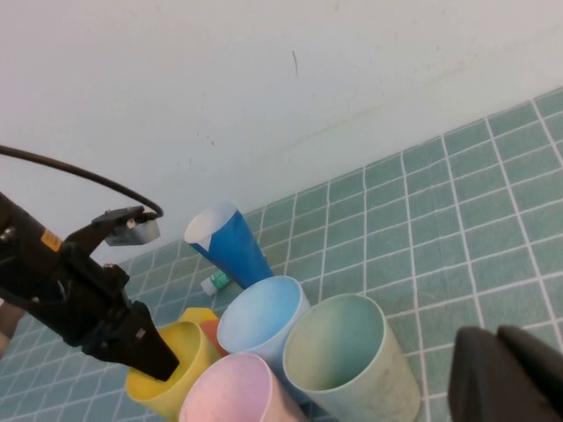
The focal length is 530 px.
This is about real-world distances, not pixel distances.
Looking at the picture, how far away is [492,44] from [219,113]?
1.056 feet

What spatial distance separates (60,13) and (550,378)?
2.155 ft

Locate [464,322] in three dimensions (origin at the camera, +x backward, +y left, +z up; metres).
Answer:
(-0.439, -0.155, -0.085)

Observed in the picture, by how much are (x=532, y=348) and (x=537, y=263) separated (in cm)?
38.3

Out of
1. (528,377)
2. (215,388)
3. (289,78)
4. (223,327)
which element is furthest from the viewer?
(289,78)

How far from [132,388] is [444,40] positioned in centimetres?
46.6

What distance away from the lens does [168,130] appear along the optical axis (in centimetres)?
69.8

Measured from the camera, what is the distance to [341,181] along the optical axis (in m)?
0.684

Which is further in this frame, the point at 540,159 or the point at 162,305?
the point at 162,305

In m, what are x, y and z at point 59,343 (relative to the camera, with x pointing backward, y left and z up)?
(-0.779, 0.313, -0.182)

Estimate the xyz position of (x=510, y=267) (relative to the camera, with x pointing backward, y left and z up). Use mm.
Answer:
(-454, -200, -42)

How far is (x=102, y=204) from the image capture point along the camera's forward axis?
0.805 m

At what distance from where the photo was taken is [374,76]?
611 millimetres

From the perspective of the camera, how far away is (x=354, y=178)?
674mm

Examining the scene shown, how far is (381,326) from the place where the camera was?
1.255 feet

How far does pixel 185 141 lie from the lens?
2.314 feet

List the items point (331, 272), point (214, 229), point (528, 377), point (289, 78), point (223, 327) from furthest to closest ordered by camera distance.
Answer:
point (289, 78) > point (331, 272) > point (214, 229) > point (223, 327) > point (528, 377)

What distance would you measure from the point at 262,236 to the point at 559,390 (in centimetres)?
60.6

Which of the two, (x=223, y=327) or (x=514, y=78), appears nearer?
(x=223, y=327)

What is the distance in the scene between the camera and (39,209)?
2.725 ft

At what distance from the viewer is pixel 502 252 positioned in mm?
470

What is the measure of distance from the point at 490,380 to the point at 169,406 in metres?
0.353

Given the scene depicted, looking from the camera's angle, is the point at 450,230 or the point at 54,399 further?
the point at 54,399
